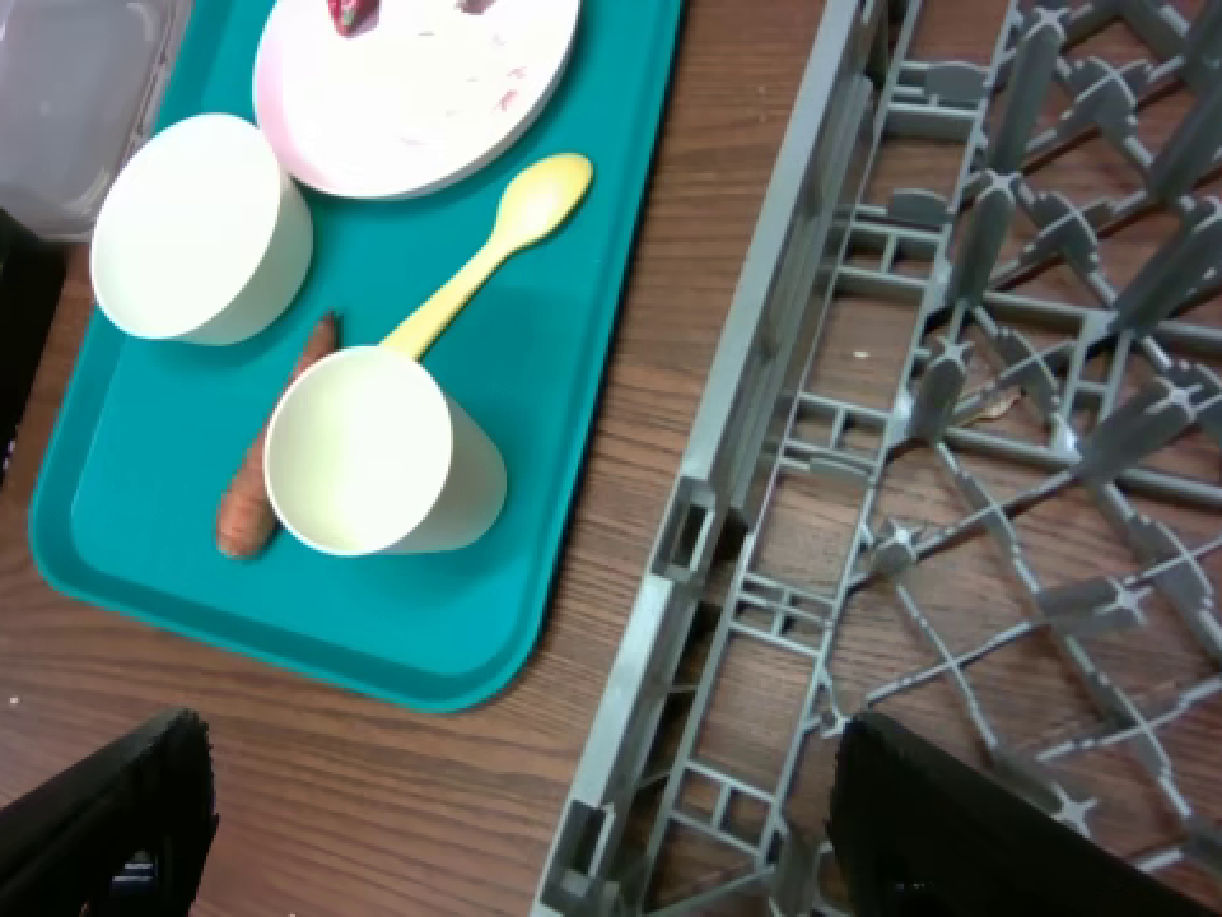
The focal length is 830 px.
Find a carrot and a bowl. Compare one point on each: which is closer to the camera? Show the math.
Carrot: pixel (248, 520), depth ≈ 38.1 cm
Bowl: pixel (202, 243), depth ≈ 44.5 cm
Depths: 38.1 < 44.5
Closer: carrot
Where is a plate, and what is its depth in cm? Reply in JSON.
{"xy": [393, 105], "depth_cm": 42.9}
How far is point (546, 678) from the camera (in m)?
0.340
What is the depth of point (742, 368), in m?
0.235
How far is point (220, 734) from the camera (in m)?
0.392
